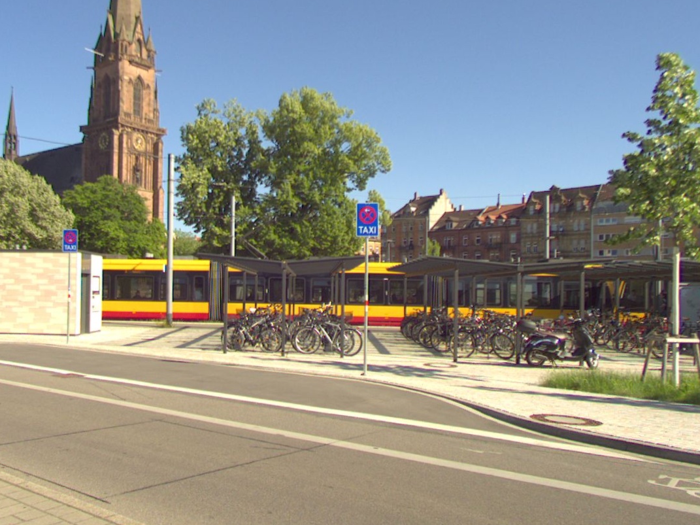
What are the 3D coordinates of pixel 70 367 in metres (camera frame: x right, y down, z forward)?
(-5.84, 2.14, 12.88)

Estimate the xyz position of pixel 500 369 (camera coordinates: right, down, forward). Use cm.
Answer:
(339, 241, 1587)

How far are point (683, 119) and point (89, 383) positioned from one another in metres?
11.2

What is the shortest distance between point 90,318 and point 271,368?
11867 mm

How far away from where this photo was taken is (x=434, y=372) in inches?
570

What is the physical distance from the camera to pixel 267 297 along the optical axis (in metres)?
32.5

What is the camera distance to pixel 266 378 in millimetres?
11862

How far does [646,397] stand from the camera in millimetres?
11580

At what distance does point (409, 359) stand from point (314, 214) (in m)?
52.1

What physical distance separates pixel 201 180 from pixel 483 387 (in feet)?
167

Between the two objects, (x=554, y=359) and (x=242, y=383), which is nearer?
(x=242, y=383)

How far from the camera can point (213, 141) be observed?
214ft

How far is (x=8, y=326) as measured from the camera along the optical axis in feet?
67.6

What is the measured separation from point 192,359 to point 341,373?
3797mm

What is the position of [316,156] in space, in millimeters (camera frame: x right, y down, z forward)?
(-3272, -9741, 62184)

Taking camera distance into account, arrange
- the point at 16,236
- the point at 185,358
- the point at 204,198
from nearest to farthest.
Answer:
the point at 185,358 < the point at 204,198 < the point at 16,236

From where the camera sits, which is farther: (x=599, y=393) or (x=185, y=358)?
(x=185, y=358)

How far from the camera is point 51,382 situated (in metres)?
10.6

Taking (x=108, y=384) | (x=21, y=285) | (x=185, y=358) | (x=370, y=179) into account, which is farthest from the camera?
(x=370, y=179)

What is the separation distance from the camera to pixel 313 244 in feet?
189

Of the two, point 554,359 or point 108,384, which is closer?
point 108,384

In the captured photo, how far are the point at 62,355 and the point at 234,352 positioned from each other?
441 cm

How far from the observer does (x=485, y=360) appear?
17.6 meters
